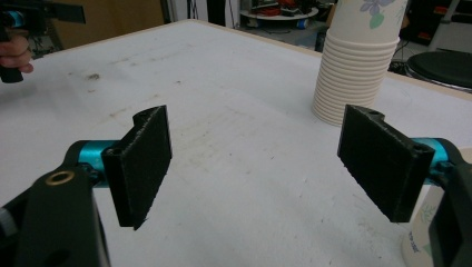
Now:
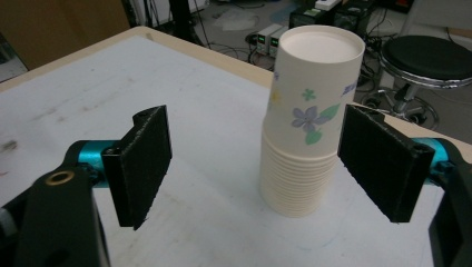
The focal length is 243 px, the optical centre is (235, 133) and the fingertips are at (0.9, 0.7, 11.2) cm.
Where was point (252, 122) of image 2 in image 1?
[299, 73]
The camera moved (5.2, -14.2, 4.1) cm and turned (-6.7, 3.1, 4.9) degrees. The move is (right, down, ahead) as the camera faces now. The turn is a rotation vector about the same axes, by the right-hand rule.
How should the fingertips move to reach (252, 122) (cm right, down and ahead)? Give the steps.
Same point in image 1: (299, 73)
Lens distortion: small
Corrected for the turn = (299, 73) rotated by (6.7, -3.1, -4.9) degrees = (281, 38)
Parallax in y = 38 - 122 = -84 px
Pixels from centre = 38 - 133 = -95 px
Depth = (focal length × move down - pixels from centre × move ahead) / parallax = (243 × (-14.2) - (-95) × 4.1) / (-84) = (-3450.6 - (-389.5)) / (-84) = -3061.1 / (-84) = 36.4 cm
Right of the camera ≈ 2.4 cm
Down from the camera ≈ -1.5 cm
From the fingertips = (right, down, depth) - fingertips = (2.4, -1.5, 36.4) - (0.9, 0.7, 11.2) = (1.5, -2.2, 25.2) cm
Between the fingers? no
